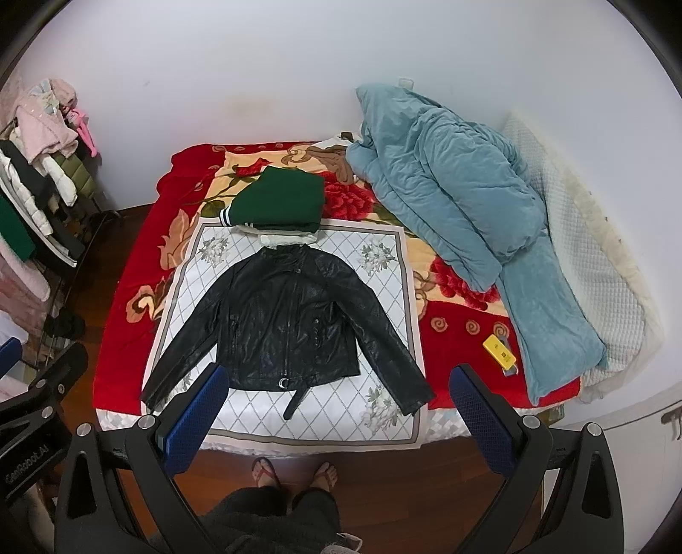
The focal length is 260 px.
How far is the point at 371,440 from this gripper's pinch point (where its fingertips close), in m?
0.560

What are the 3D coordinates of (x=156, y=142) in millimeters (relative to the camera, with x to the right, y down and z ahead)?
(-1041, -828, 1084)

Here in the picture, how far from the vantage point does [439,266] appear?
870mm

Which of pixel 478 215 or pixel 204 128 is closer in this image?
pixel 478 215

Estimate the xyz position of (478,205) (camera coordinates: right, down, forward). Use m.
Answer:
(0.440, -0.254, 0.717)

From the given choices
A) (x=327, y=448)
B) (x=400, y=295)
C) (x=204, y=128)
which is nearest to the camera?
(x=327, y=448)

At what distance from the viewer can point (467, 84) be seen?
2.989 feet

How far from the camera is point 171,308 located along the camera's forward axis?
2.377 ft

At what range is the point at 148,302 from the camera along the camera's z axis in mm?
727

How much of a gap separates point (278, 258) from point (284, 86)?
86.9 centimetres

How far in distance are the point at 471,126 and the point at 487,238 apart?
48.3 cm

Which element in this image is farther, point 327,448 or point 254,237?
point 254,237

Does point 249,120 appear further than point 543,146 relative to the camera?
Yes

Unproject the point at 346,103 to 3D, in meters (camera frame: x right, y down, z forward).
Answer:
(0.042, -0.895, 1.069)

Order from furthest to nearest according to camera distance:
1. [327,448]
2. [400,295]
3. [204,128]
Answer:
[204,128], [400,295], [327,448]

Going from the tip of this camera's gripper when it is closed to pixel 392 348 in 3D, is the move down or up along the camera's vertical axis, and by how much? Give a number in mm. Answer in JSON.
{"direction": "down", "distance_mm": 123}

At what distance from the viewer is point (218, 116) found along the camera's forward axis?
1051 millimetres

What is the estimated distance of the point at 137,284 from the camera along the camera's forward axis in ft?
2.468

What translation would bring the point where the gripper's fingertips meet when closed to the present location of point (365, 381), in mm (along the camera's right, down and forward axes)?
(69, 199, 502)

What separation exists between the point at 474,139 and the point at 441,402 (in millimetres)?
856

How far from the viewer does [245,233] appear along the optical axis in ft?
2.925

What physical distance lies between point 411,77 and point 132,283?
1.484 m

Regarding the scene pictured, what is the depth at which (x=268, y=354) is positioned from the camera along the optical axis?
0.642 metres

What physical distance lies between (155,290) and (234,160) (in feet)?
2.464

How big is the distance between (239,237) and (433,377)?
2.540ft

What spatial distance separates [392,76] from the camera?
93.1cm

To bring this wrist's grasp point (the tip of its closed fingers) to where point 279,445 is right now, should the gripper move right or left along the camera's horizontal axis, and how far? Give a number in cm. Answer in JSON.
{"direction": "left", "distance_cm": 14.3}
